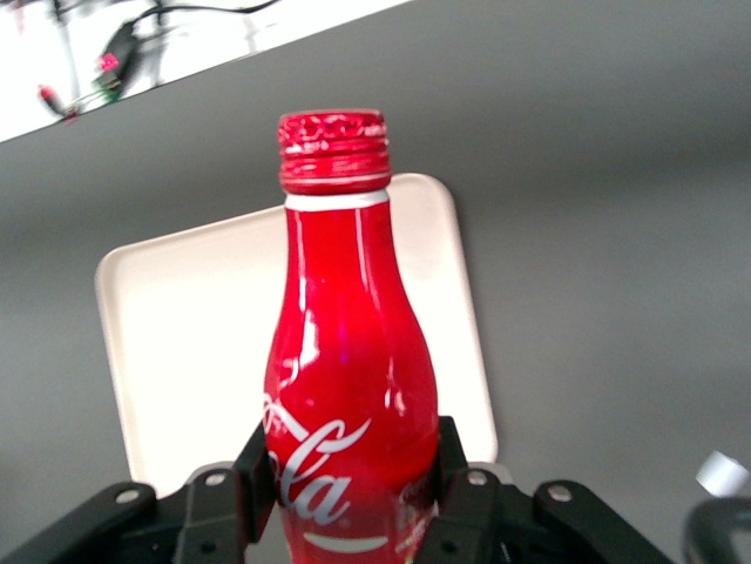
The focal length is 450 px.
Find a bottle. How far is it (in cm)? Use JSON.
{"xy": [350, 398], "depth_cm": 10.9}
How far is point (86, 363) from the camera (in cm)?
49.9
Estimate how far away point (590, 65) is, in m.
0.371
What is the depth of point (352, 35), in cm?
42.5
